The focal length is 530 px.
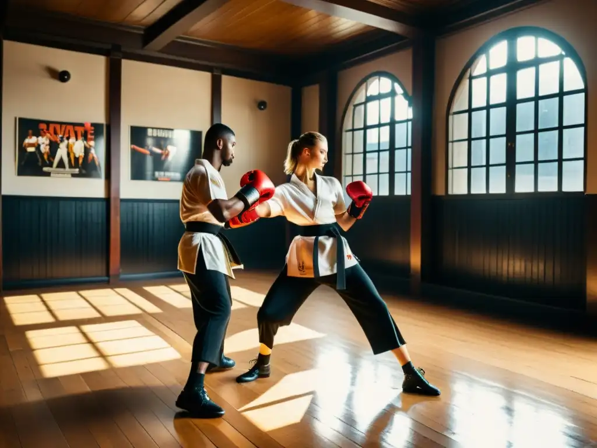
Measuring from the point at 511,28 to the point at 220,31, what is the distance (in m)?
3.39

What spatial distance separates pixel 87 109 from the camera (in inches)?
252

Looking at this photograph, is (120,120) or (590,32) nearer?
(590,32)

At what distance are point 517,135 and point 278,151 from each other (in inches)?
149

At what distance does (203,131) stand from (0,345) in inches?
169

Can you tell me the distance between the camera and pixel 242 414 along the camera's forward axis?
2404mm

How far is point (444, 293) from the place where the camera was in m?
5.74

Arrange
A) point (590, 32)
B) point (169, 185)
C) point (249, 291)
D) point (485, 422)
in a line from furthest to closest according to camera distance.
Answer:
point (169, 185)
point (249, 291)
point (590, 32)
point (485, 422)

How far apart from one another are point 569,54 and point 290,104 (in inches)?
169

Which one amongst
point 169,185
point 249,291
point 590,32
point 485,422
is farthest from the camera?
point 169,185

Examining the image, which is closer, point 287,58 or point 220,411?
point 220,411

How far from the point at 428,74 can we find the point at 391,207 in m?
1.65

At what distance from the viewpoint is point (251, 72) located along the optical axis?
7.64 metres

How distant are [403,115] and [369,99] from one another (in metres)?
0.68

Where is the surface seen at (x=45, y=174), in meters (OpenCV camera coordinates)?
(-2.96, -0.58, 6.16)

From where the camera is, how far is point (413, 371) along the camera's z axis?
267cm

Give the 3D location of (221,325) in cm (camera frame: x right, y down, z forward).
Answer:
(-36, 47, 246)

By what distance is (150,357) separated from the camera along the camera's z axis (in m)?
3.36

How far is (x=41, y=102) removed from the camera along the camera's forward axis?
20.1ft

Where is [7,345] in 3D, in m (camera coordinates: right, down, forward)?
(-1.99, 0.83, 3.60)

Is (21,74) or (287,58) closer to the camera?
(21,74)

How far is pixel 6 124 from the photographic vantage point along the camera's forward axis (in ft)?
19.5

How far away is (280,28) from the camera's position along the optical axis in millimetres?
6367
